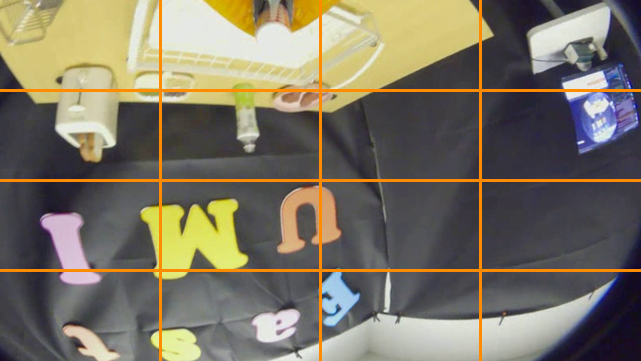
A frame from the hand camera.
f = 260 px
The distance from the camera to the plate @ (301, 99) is 83 cm.
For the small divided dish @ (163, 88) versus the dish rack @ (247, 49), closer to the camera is the dish rack.
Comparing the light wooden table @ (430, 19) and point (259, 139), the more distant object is point (259, 139).
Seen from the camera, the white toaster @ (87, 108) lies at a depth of 34 cm.
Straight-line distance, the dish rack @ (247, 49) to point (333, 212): 90 cm.
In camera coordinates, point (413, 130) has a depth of 108 cm.
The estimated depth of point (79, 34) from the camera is 22 cm.
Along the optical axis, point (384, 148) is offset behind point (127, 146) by 54 cm.
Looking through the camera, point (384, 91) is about 114 cm away.
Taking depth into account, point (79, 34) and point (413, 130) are 120 cm apart.
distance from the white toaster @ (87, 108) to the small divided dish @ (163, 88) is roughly 25 cm
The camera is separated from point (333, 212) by 118 cm.
